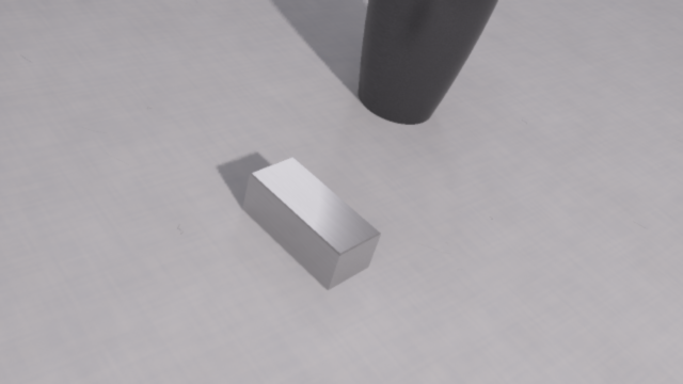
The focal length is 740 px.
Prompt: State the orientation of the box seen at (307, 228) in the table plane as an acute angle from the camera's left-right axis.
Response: 45 degrees.

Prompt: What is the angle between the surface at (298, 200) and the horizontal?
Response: 0 degrees.

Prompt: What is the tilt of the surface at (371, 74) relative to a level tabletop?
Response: 80 degrees.

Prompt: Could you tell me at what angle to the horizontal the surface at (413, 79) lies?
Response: 82 degrees.

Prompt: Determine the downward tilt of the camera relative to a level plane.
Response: 38 degrees.

